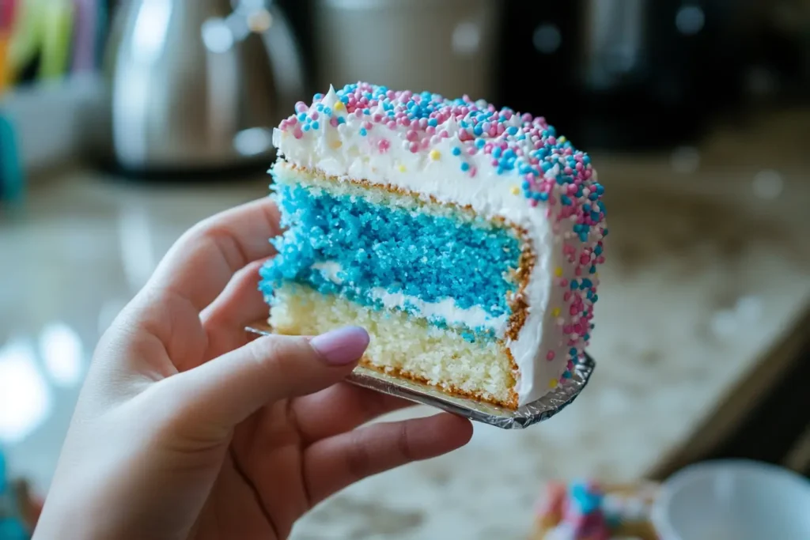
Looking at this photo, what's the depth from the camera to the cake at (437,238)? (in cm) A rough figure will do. Approx. 33 centimeters.
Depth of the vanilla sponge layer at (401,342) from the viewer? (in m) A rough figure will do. Approx. 0.35 meters.
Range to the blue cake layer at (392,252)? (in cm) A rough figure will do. Approx. 35 centimeters.
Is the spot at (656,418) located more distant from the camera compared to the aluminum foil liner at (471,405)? Yes.
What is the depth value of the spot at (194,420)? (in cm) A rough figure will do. Approx. 30 centimeters.
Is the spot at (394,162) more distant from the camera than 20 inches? No.
